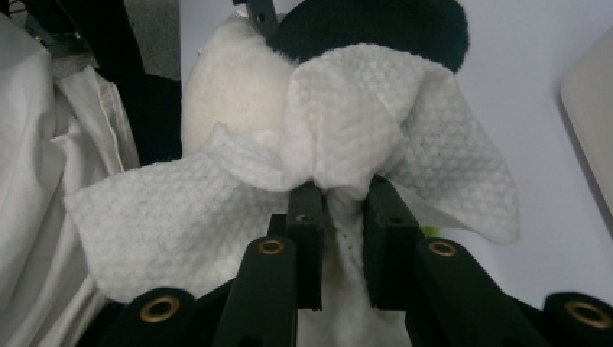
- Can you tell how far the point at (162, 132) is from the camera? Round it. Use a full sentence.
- From where the picture was taken, the point at (162, 132) is about 14 inches away.
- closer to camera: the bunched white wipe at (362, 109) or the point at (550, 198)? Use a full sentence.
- For the bunched white wipe at (362, 109) versus the point at (550, 198), closer to the camera is the bunched white wipe at (362, 109).
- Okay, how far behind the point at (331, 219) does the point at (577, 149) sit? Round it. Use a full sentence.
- How much farther the point at (577, 149) is than the point at (331, 219) from the camera: 6 inches.
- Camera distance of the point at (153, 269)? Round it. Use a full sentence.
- The distance between the lens and the point at (153, 269) is 4 inches.
